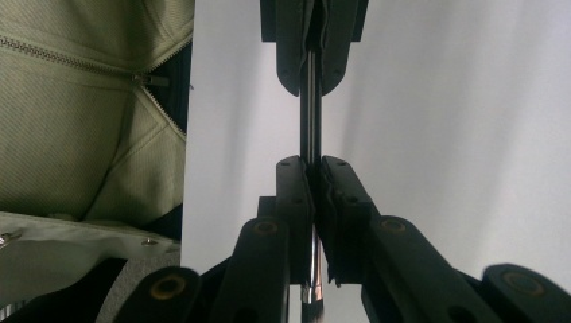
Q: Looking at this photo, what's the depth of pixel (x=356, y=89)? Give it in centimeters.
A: 19.1 cm
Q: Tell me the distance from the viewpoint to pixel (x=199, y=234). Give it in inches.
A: 8.7 in
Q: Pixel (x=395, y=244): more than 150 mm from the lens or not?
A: no
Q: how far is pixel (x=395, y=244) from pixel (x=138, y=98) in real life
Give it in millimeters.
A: 257 mm
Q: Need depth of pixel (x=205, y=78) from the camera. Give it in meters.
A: 0.196 m
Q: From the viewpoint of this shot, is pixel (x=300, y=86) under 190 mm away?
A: yes
